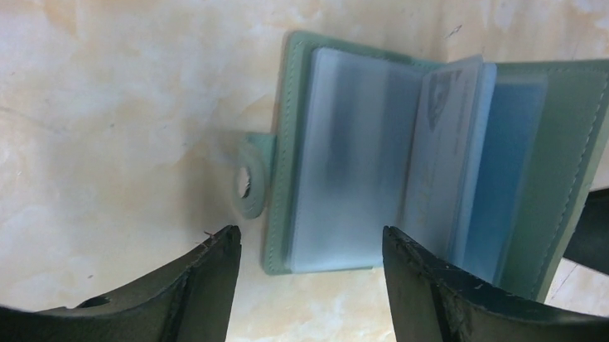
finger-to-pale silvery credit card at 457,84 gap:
3.2 inches
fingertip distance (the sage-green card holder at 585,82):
4.1 inches
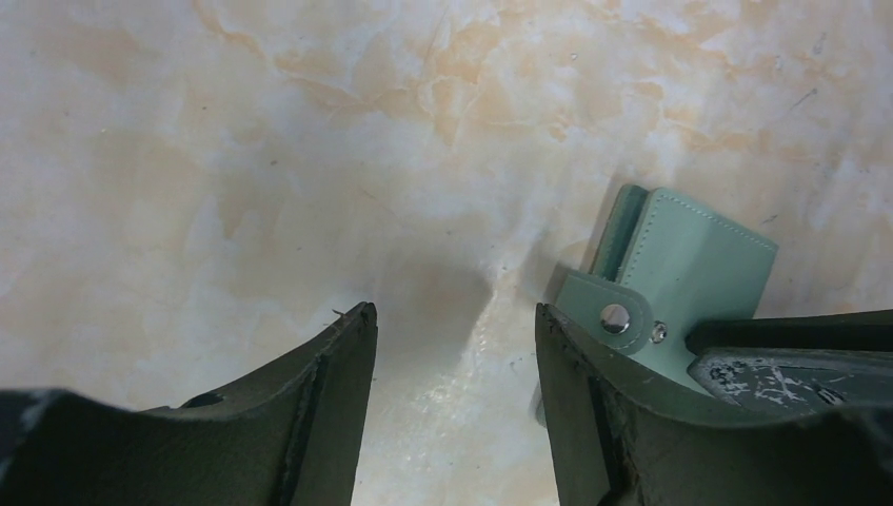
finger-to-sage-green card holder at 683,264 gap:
3.7 inches
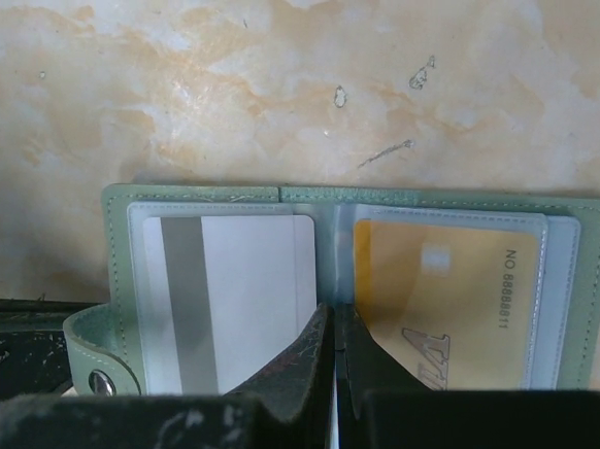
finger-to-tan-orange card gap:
1.5 inches
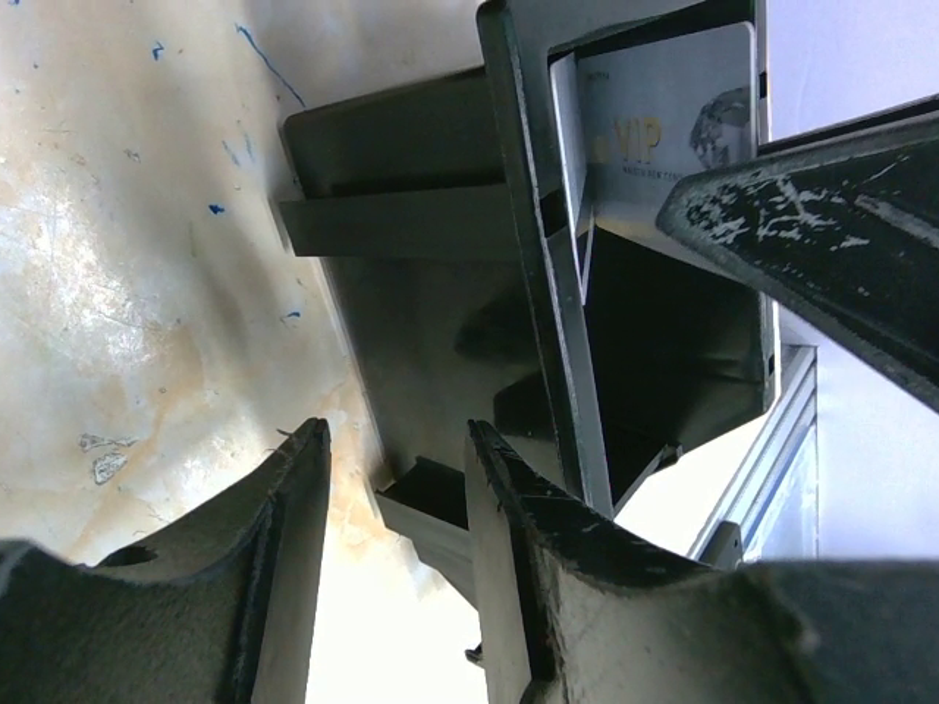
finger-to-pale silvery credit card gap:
5.1 inches
